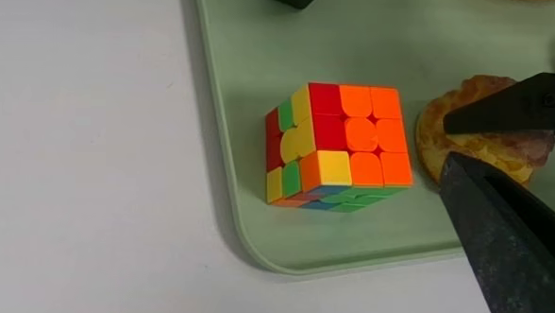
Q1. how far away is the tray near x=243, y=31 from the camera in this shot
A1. 381 millimeters

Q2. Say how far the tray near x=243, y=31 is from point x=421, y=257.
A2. 171 millimeters

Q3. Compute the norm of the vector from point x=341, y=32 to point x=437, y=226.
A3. 137 millimeters

